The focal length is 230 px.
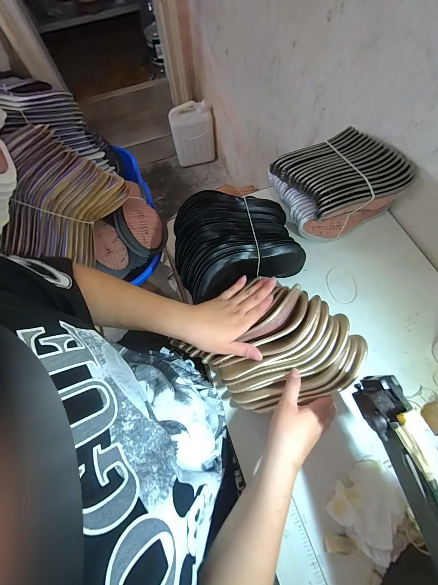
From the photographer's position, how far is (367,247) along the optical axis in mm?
509

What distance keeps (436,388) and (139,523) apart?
1.632 feet

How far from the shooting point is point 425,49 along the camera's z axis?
38.1cm

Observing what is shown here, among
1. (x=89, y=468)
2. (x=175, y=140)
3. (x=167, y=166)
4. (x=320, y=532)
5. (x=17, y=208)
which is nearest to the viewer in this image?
(x=89, y=468)

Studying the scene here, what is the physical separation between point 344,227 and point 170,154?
1.579 m

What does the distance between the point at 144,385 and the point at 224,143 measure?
156.1 centimetres

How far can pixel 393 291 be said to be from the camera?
1.559 ft

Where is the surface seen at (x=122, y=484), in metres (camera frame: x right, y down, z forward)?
(-0.078, 0.155, 0.189)

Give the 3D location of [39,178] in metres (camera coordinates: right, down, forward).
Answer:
(-0.307, -0.195, 0.399)

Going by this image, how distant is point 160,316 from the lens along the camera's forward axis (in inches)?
13.56

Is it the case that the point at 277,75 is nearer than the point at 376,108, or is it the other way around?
the point at 376,108

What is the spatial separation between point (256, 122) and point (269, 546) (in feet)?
4.092

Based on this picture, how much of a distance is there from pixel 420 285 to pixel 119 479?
58.9 cm

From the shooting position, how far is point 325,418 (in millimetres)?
340

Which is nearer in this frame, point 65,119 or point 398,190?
point 398,190

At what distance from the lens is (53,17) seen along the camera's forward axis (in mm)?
1738

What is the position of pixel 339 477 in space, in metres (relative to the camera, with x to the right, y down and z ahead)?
(0.195, 0.298, 0.376)

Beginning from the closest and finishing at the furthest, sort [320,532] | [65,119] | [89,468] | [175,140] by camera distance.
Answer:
[89,468], [320,532], [65,119], [175,140]

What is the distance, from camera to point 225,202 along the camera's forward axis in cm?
48.8

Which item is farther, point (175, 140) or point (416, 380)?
point (175, 140)

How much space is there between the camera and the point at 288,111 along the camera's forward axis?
74.5cm

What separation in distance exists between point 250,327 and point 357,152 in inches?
15.92

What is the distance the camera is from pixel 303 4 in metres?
0.566
